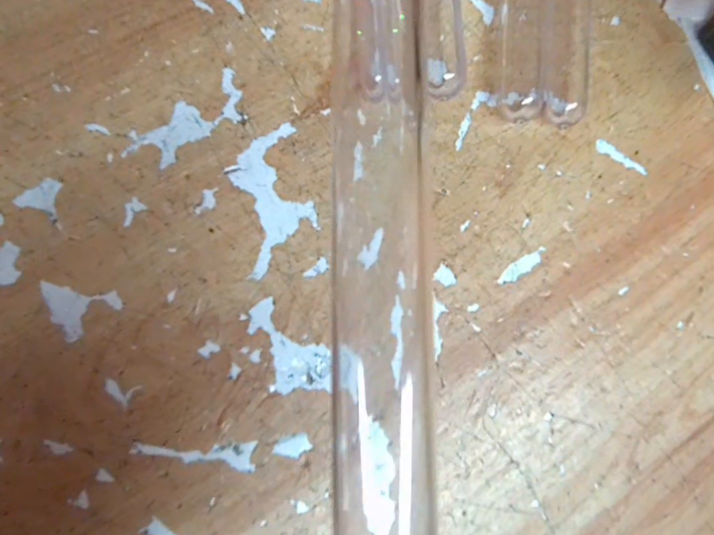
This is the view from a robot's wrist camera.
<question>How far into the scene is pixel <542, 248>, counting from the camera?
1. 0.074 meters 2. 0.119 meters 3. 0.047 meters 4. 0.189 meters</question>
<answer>4</answer>
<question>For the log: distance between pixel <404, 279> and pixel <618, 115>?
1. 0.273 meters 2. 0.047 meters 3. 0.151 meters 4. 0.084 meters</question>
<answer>4</answer>
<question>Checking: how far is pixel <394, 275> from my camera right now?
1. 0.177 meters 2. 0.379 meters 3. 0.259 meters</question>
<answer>1</answer>
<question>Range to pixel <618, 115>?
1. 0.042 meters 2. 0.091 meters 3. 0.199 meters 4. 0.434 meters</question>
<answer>3</answer>
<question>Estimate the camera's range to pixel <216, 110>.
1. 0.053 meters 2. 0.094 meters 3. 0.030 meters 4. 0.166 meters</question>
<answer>4</answer>
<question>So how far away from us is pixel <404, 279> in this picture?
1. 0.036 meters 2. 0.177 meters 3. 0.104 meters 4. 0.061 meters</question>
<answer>2</answer>
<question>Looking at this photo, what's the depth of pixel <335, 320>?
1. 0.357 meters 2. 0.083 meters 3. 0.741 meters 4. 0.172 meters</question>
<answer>4</answer>
